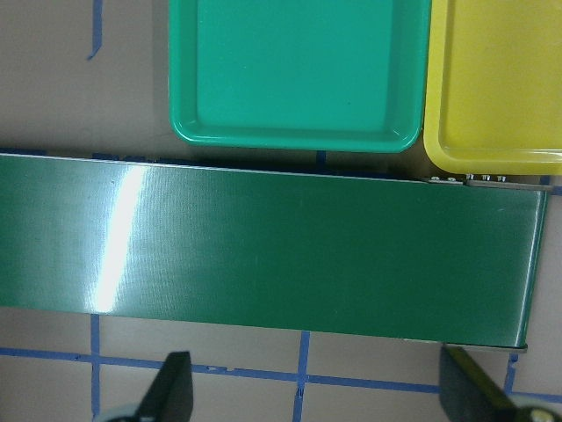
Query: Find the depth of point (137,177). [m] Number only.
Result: 0.378
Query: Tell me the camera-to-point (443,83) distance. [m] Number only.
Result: 0.410
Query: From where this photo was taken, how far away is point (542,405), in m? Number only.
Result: 0.468
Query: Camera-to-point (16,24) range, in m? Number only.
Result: 0.428
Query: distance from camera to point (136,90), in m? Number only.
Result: 0.433
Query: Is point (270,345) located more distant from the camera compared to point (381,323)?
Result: Yes.
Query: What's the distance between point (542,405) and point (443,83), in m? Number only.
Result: 0.384
